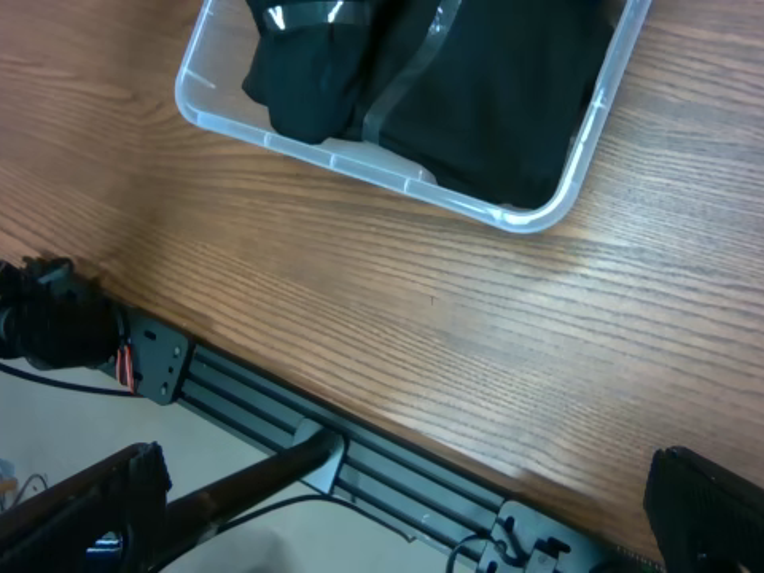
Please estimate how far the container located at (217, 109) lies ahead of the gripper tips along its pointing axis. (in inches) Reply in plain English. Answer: Depth-wise, along the approach, the container located at (217, 109) lies in front of the fingers by 12 in.
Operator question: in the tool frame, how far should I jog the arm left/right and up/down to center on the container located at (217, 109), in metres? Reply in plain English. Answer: The alignment correction needed for the container located at (217, 109) in the gripper's frame is 0.14 m to the left and 0.03 m up.
